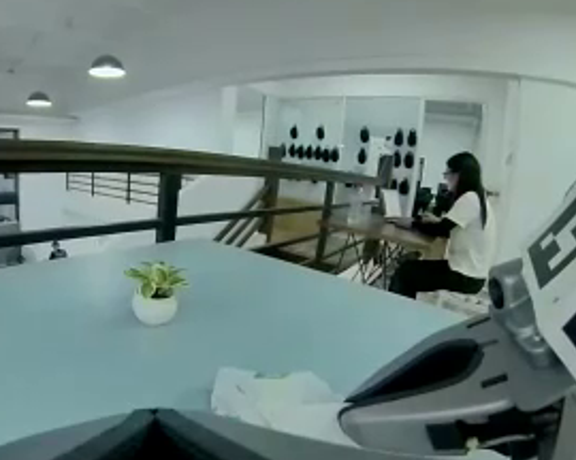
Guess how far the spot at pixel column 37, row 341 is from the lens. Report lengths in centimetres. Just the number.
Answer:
27.8
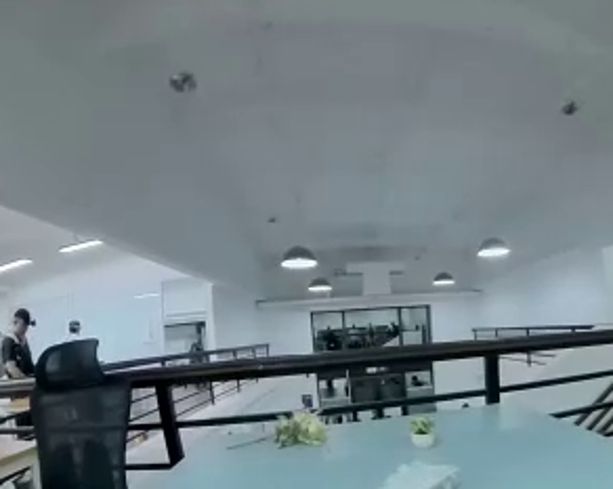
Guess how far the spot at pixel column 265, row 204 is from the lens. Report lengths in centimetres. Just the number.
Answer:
538.1
